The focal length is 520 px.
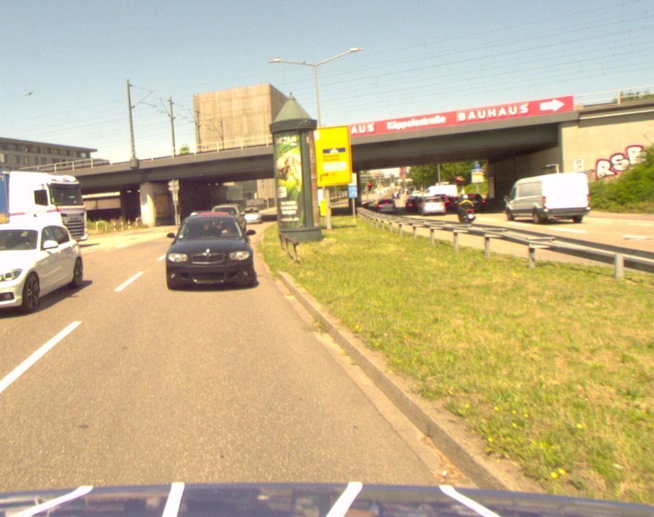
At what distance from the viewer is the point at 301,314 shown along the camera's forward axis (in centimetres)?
825

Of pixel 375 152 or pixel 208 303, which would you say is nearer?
pixel 208 303

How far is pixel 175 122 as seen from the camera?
59.9 metres

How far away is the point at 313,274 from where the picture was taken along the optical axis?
11739 mm

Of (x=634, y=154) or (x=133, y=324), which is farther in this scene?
(x=634, y=154)

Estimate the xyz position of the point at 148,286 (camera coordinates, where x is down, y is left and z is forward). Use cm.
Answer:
(64, 390, 1087)

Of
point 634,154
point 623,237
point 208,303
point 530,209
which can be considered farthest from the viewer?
point 634,154

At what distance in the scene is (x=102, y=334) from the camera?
22.2 feet

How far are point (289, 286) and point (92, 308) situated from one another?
3719mm

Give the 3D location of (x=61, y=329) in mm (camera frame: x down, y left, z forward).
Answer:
(1077, 3900, 7059)

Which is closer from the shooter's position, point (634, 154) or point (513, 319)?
point (513, 319)

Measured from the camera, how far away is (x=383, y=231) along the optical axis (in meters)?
25.8

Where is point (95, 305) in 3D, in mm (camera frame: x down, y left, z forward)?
(902, 4185, 8793)

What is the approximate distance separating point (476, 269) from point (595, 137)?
33.2 meters

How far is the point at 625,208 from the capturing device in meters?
36.2

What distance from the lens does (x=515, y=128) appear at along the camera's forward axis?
145 feet

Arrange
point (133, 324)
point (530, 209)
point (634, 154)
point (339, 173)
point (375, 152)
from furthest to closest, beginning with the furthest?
1. point (375, 152)
2. point (634, 154)
3. point (530, 209)
4. point (339, 173)
5. point (133, 324)

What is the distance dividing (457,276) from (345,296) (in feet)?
12.2

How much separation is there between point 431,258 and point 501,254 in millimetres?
3201

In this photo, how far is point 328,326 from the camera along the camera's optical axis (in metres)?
6.88

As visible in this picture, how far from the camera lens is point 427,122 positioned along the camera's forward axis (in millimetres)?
43504

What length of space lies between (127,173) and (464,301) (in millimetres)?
50774

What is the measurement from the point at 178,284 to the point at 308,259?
19.4 ft
